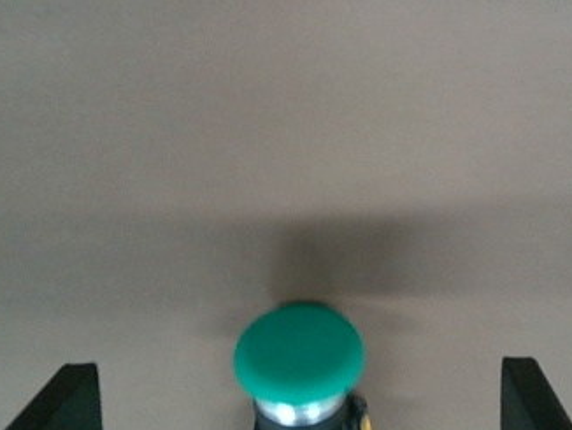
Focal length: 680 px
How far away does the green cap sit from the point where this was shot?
20.2 cm
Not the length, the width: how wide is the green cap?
3.9 cm
